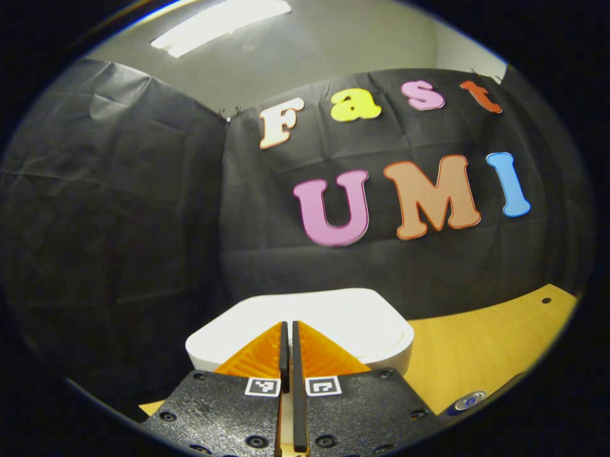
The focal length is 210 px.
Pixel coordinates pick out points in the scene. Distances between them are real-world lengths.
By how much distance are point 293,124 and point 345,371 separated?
100.5 centimetres

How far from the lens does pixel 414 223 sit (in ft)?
2.112

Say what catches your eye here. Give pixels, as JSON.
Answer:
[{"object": "wooden worktop", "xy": [474, 346]}, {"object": "lid", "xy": [328, 315]}]

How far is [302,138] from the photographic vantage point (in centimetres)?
82.2

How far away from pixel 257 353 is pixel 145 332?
60.3 centimetres

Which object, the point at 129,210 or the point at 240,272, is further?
the point at 240,272

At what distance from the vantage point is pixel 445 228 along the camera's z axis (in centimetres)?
59.4

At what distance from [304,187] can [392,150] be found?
40.0 cm

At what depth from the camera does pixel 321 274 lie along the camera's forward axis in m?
0.778

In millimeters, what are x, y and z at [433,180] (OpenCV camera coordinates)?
(471, -196, 605)

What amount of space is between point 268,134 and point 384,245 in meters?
0.789

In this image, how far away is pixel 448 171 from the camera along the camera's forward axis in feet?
1.879

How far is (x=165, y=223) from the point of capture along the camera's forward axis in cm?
57.1

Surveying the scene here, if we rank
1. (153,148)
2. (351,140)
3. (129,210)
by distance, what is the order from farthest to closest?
(351,140)
(153,148)
(129,210)

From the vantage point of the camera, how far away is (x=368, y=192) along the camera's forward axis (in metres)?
0.710

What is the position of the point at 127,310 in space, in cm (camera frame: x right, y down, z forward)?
(-49.9, 26.9, 35.6)

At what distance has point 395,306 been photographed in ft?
2.167

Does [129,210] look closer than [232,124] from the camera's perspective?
Yes
